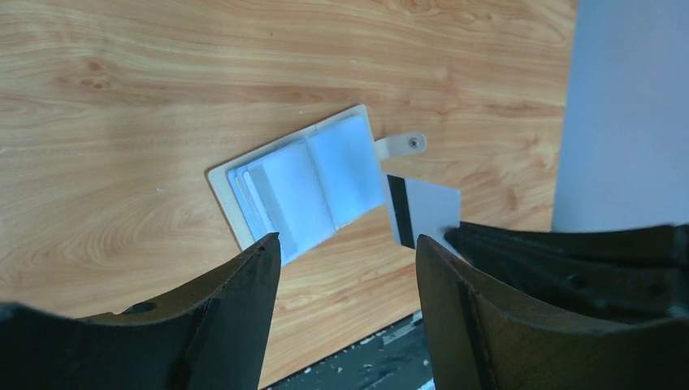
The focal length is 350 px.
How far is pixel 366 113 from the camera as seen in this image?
0.340 metres

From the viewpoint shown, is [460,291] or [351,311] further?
[351,311]

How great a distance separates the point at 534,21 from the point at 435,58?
233mm

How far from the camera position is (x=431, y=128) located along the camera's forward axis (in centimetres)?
41.1

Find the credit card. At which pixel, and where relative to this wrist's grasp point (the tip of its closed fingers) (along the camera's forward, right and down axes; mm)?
(431, 210), offset (85, 55, -10)

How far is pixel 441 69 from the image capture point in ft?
1.324

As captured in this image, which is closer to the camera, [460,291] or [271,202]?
[460,291]

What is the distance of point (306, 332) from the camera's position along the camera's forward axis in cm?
34.9

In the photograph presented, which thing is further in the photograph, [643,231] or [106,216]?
[106,216]

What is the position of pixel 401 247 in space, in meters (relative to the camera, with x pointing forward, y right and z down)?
(0.416, 0.060, 0.058)

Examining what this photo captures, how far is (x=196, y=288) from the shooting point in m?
0.086

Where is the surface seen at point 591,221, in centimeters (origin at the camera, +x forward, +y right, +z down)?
(67.4, 46.7, 4.4)

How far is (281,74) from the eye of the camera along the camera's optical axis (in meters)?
0.286

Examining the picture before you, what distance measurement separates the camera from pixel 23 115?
0.195m

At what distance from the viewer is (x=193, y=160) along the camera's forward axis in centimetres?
25.5

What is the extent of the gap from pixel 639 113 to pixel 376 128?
520 millimetres

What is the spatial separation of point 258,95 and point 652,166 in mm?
661

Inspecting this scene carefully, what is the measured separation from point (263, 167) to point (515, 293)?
0.226 meters
